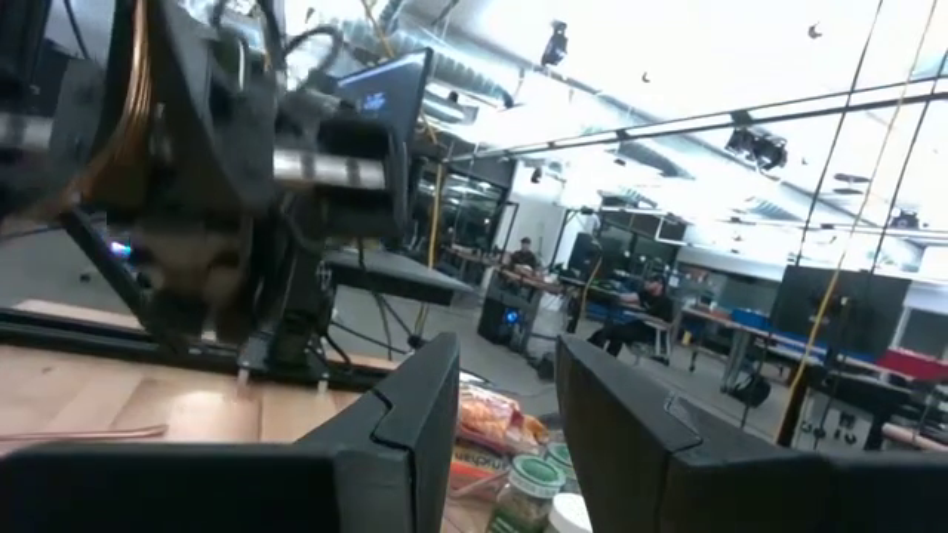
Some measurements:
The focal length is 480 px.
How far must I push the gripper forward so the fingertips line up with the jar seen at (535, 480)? 6.9 inches.
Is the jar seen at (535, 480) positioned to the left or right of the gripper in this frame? Right.
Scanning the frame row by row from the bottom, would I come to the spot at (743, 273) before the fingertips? No.
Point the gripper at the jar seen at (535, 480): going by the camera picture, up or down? Down.
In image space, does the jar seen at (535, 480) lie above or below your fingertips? Below.
